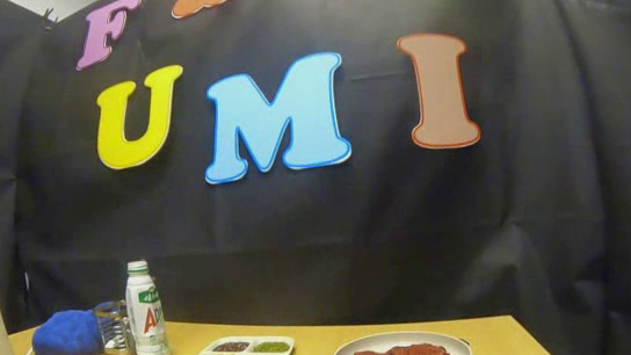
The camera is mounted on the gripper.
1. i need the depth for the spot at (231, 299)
0.677 metres
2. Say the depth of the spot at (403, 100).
0.665 metres
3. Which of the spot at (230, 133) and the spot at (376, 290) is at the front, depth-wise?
the spot at (376, 290)
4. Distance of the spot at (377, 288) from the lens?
0.618 metres
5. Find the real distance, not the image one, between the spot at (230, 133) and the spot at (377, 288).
0.437 metres
